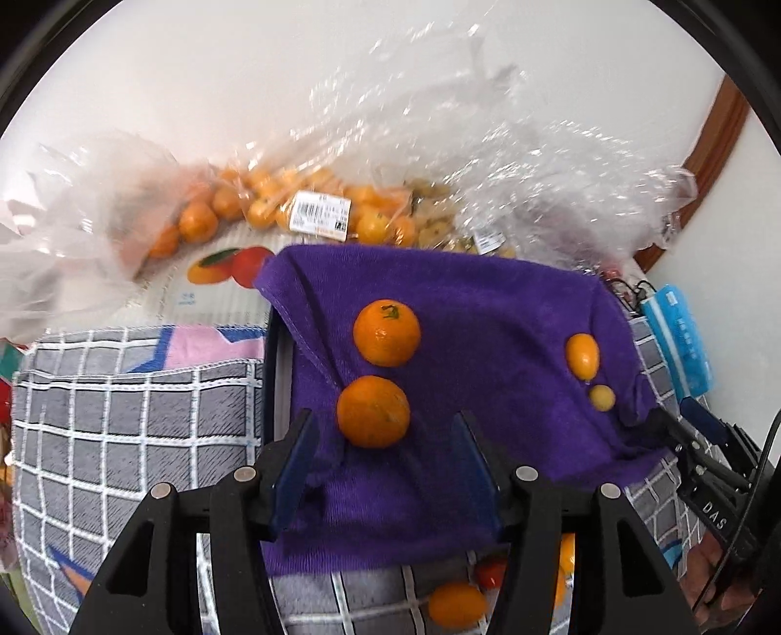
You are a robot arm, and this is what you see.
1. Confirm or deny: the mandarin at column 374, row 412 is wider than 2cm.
yes
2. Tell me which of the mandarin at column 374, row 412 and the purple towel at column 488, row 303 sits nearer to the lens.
the mandarin
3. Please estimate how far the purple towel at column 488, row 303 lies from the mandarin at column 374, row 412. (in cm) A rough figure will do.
15cm
